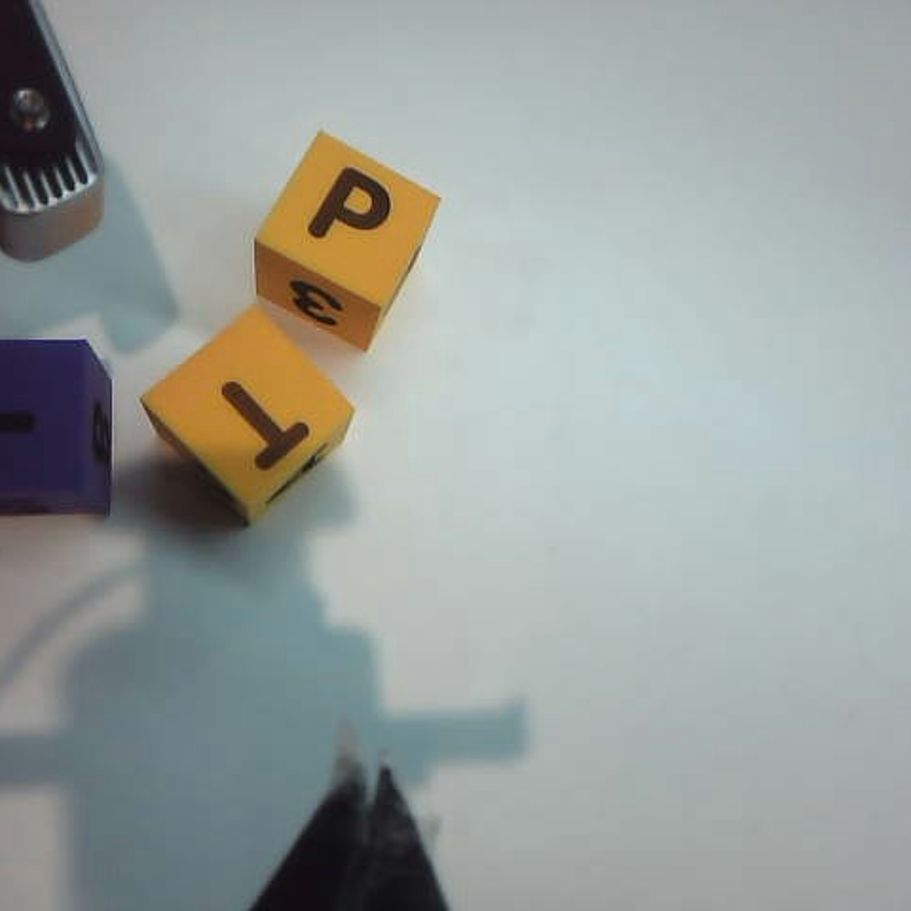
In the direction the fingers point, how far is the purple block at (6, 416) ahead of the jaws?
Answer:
Close to 0.172 m.
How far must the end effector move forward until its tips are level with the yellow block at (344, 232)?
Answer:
0.239 m along the approach axis.
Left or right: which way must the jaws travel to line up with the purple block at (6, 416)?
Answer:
From what I can see, left.
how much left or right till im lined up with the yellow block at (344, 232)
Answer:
Looks like 0.033 m left.
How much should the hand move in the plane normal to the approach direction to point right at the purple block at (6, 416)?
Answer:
Move 0.133 m left and 0.050 m down.
